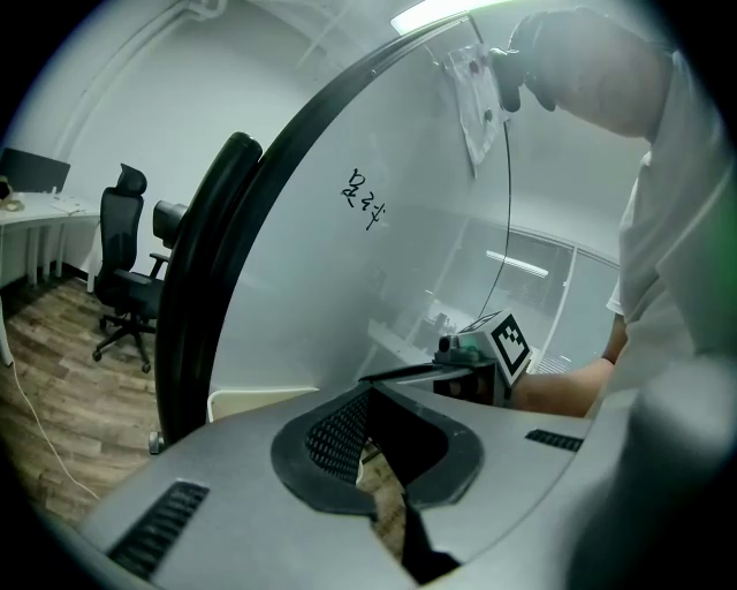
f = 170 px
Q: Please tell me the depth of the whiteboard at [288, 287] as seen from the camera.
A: 11.8 cm, roughly.
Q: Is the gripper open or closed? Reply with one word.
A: Unclear
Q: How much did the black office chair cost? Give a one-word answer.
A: Unknown
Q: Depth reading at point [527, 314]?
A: Approximately 127.4 cm.
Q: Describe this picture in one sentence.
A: A fisheye view from a gripper shows a person in a white top by a whiteboard with black handwriting, in an office with a desk and a black swivel chair.
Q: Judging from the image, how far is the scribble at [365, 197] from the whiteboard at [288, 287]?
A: ~9.3 cm
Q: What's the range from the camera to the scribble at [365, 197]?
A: It's 13.0 cm away.
